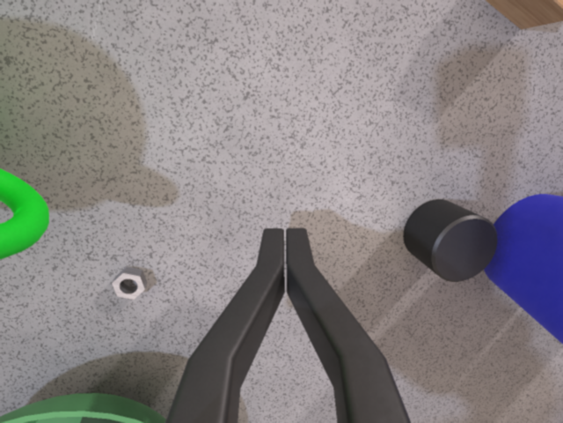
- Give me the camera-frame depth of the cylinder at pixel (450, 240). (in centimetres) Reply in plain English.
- The photo places the cylinder at pixel (450, 240) at a depth of 15.8 centimeters.
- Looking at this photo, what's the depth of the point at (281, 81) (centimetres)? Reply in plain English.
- Relative to the camera, the point at (281, 81) sits at a depth of 14.7 centimeters.
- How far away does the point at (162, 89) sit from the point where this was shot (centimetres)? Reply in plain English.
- Along the camera's viewing axis, the point at (162, 89) is 13.9 centimeters out.
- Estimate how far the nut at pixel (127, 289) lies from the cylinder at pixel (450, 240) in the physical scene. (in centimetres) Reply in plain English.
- The cylinder at pixel (450, 240) and the nut at pixel (127, 289) sit about 15.6 centimeters from each other.
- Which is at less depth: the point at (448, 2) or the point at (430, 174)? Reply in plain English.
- In this photo, of the point at (448, 2) and the point at (430, 174), the one closer to the camera is the point at (448, 2).
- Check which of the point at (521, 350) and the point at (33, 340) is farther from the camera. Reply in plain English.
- Looking at the point at (521, 350) and the point at (33, 340), the one further back is the point at (521, 350).
